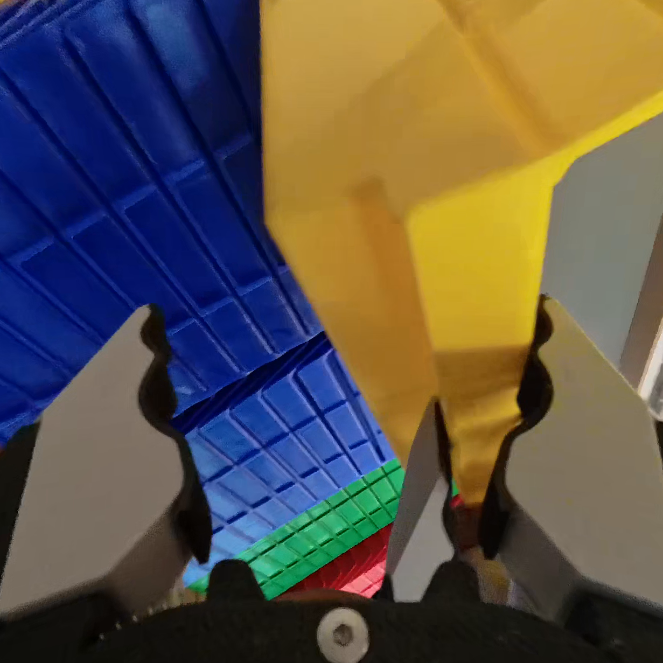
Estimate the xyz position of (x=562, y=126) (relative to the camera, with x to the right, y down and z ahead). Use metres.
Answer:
(0.039, -0.034, 0.072)

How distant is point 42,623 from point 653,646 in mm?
76

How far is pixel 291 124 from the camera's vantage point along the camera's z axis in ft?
0.358

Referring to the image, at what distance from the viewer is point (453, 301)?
96 millimetres

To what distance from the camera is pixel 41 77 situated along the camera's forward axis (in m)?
0.174

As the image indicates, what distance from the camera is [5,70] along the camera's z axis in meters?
0.170

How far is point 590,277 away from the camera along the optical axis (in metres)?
0.476

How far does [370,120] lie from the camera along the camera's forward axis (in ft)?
0.316

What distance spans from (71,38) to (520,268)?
187 millimetres

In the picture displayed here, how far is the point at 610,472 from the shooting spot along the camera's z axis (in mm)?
73

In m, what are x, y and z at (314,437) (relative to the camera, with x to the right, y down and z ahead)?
(-0.013, 0.092, 0.378)

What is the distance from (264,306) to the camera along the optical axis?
0.911 feet

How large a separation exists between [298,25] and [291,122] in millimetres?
49

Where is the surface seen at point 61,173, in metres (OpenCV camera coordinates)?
(-0.116, -0.068, 0.195)

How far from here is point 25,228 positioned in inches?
7.94

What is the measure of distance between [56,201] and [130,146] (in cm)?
4.1
